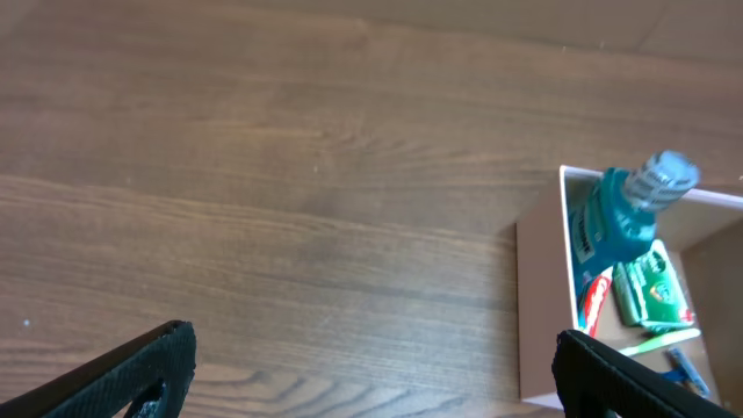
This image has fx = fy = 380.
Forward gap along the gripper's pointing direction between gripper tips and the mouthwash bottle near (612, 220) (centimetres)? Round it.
18 cm
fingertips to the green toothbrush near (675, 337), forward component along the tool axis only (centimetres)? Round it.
20 cm
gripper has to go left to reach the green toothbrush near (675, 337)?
No
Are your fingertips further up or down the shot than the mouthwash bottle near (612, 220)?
Down
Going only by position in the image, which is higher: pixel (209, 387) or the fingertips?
The fingertips
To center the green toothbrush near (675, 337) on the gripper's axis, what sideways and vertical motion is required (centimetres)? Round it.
Right 29 cm, then down 20 cm
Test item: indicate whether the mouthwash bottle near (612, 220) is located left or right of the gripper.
Right
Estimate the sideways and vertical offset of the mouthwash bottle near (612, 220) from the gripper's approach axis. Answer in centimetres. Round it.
Right 18 cm, then down 6 cm
